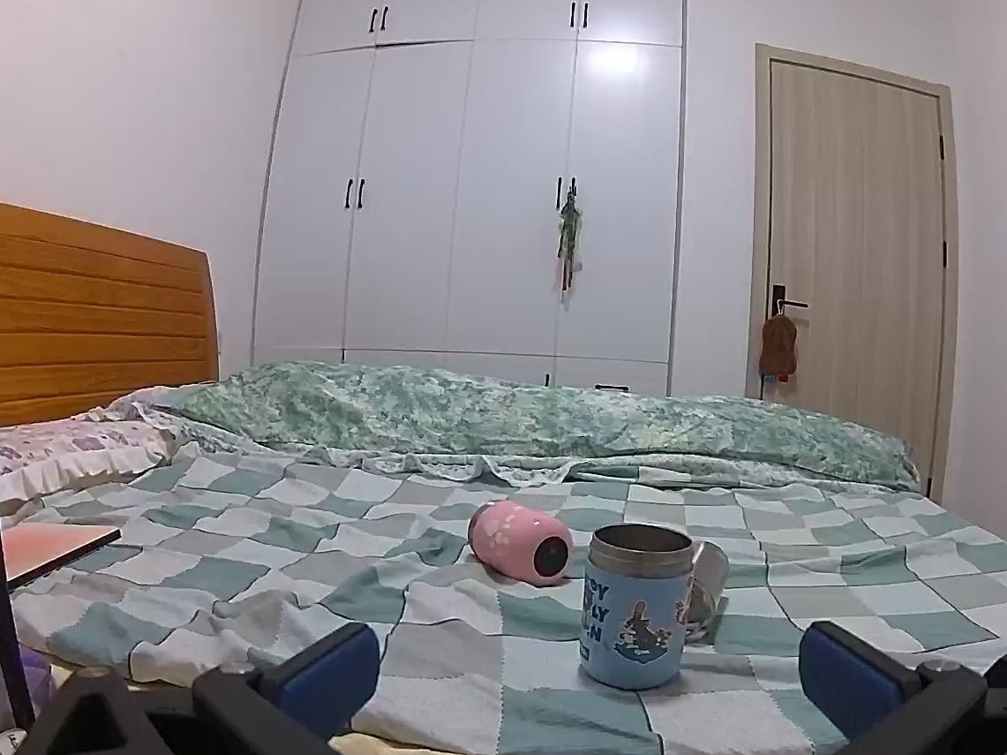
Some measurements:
Q: Is the blue cup @ <640, 567> nearer the camera than the pink cup @ <522, 543>, or is it the reverse?
A: blue cup
Q: To grasp the pink cup @ <522, 543>, what opening width is needed, in cm? Number only.
A: 7.7
Q: How distant is the pink cup @ <522, 543> from the blue cup @ <640, 567>, in cm? Number only.
A: 25.8
